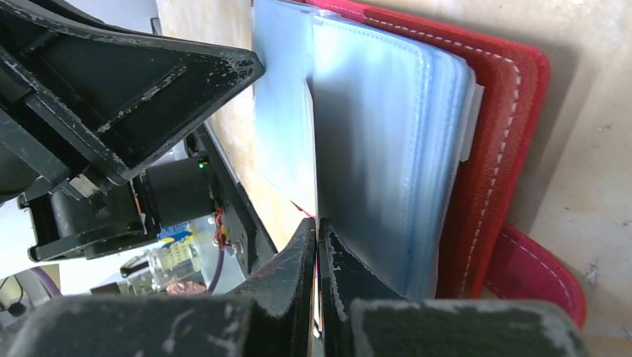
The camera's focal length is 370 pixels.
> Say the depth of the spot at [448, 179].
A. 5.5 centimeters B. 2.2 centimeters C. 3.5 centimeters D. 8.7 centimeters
D
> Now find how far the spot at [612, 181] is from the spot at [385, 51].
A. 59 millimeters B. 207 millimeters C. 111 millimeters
A
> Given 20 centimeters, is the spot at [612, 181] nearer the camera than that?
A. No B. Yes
B
